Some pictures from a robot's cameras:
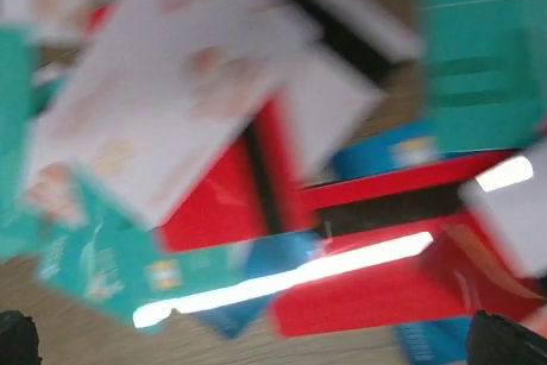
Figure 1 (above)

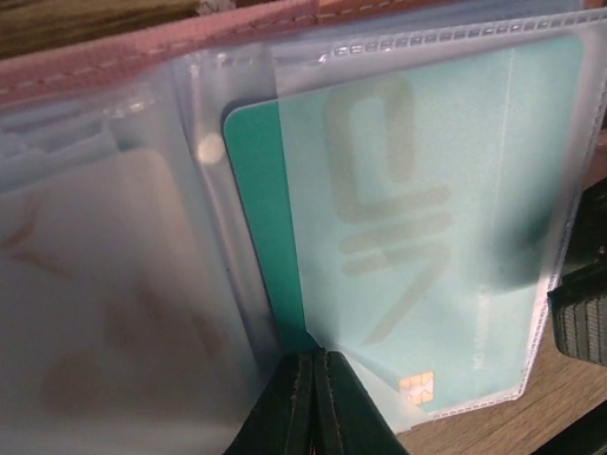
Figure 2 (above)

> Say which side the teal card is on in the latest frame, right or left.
Right.
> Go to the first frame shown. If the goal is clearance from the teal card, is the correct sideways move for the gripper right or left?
Left.
